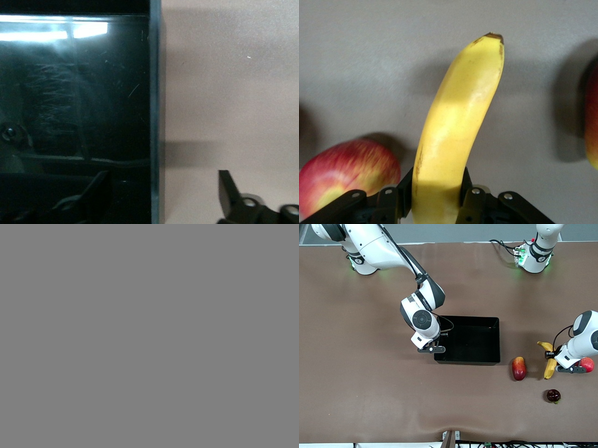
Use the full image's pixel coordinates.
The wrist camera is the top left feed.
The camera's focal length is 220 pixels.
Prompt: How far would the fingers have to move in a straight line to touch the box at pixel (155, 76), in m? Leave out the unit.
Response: 0.101

